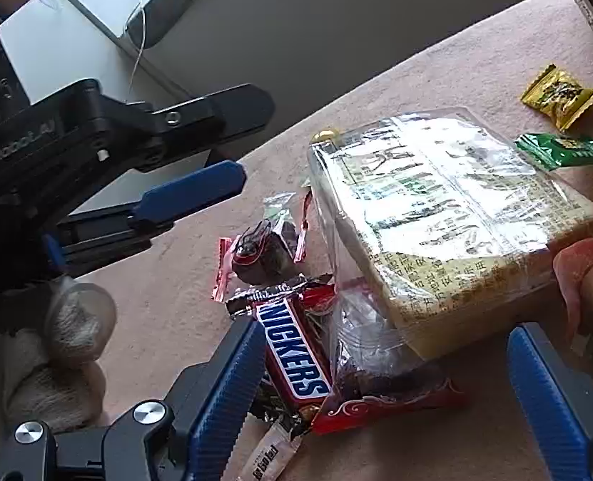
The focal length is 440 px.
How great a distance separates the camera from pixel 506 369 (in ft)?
0.456

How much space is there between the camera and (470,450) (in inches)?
5.21

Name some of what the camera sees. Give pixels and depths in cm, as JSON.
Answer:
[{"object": "bread pack", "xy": [449, 220], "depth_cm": 14.0}]

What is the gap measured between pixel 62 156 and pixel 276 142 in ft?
0.926

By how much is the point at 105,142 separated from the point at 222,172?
0.101 m

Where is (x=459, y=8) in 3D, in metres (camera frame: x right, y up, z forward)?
(0.259, 0.389, 0.626)

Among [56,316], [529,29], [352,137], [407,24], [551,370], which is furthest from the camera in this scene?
[407,24]

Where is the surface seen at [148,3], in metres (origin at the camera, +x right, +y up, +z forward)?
(-0.297, 0.430, 0.710)

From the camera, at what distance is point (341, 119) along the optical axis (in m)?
0.321

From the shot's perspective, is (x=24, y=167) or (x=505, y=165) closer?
(x=24, y=167)

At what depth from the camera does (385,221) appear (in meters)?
0.151

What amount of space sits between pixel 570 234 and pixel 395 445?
102 mm

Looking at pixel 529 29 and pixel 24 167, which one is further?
pixel 529 29

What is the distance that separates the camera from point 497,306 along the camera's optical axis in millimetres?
124

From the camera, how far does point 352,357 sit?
0.509 ft

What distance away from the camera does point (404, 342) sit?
149 millimetres

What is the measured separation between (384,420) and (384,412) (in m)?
0.021

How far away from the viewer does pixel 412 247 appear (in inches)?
5.46
